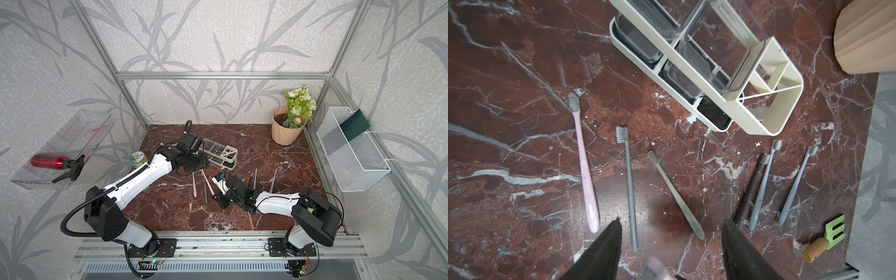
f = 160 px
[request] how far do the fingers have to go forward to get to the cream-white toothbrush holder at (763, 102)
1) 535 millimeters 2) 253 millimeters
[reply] 2)
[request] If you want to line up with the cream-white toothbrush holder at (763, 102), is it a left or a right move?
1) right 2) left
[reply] 1)
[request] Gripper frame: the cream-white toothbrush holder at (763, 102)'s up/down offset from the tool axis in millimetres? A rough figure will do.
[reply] 6 millimeters up
